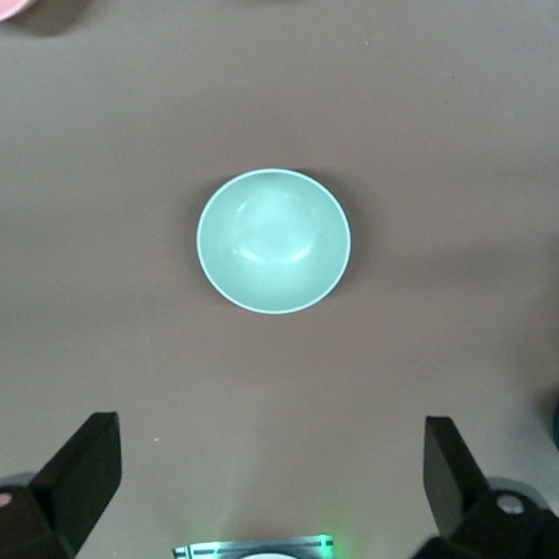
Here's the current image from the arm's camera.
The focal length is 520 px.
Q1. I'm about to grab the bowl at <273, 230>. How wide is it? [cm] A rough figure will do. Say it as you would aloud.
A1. fourteen centimetres

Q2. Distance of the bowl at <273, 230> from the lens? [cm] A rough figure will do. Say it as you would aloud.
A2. fifty centimetres

